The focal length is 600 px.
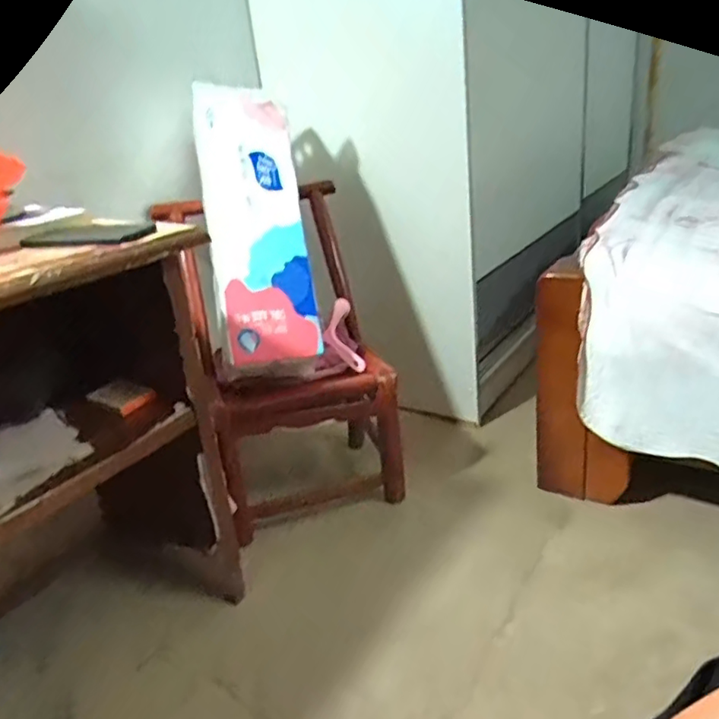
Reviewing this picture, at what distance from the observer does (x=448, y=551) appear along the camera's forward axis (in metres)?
1.127

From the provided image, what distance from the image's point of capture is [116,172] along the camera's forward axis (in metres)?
1.291

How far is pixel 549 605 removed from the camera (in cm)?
101.5

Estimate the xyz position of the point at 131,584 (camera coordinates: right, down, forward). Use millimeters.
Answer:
(-430, 423, 1130)

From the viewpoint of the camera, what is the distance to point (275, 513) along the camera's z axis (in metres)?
1.287

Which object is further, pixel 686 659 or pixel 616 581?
pixel 616 581

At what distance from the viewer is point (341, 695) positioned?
0.913m

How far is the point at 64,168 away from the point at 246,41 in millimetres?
479

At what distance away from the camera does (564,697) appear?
879 mm

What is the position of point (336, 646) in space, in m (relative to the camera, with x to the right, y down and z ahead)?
(-0.038, 0.472, 0.986)

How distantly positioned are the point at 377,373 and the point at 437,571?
386mm

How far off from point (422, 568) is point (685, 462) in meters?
0.504

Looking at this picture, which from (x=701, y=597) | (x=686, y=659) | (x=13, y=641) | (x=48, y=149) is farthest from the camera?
(x=48, y=149)

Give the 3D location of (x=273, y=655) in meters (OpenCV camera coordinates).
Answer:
(-0.138, 0.479, 0.970)

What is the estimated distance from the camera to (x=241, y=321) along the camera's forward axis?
3.592 ft

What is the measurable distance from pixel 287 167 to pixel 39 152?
0.539 metres

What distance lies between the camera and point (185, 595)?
1091 millimetres

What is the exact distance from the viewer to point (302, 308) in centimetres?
113.8

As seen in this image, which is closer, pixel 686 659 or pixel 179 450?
pixel 686 659

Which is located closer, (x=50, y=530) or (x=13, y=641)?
(x=13, y=641)

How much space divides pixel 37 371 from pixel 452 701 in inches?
31.60

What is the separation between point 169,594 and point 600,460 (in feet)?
2.822

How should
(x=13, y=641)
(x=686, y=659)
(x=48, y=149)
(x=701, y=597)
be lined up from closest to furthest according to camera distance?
(x=686, y=659)
(x=13, y=641)
(x=701, y=597)
(x=48, y=149)
